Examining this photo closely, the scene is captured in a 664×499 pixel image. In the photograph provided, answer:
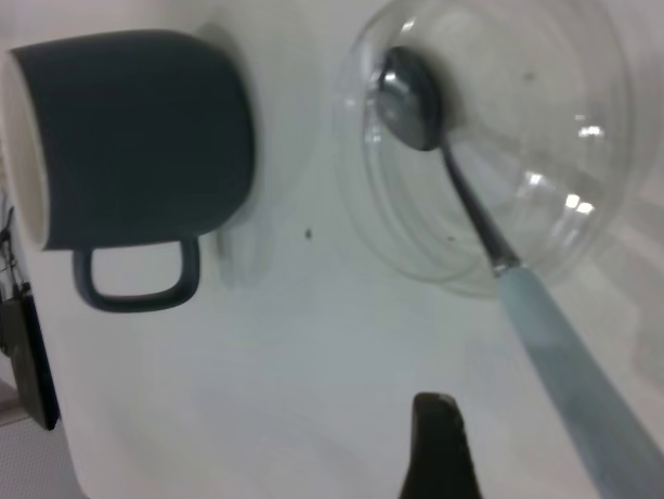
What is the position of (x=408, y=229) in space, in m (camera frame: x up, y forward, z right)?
(0.007, 0.216, 0.025)

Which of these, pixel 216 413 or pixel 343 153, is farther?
pixel 216 413

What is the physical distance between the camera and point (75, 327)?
657 mm

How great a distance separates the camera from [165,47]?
0.27 metres

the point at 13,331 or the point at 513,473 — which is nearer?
the point at 513,473

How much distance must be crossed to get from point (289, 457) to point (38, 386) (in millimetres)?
1090

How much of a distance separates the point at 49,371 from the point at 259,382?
1072 millimetres

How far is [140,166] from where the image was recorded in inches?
10.07

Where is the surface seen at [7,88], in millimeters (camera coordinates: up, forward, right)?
(66, 273, -134)

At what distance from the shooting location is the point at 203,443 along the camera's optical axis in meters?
0.42

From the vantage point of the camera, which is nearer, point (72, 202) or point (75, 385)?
point (72, 202)

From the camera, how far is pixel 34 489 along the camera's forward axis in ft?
8.77

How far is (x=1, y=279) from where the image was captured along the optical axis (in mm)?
1555

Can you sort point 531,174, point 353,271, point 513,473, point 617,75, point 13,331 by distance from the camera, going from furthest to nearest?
point 13,331
point 353,271
point 513,473
point 531,174
point 617,75

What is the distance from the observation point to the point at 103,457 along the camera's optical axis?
2.218 ft

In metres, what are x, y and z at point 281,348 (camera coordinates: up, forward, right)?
(-0.046, 0.306, -0.024)

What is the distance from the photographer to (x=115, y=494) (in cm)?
66.5

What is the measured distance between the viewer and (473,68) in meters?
0.18

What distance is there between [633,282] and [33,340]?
4.202 ft

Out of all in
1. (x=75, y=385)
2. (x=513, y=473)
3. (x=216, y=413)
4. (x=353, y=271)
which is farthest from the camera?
(x=75, y=385)

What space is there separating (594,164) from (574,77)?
0.069ft

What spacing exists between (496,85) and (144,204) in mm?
149

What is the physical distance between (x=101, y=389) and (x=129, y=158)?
42.8 centimetres
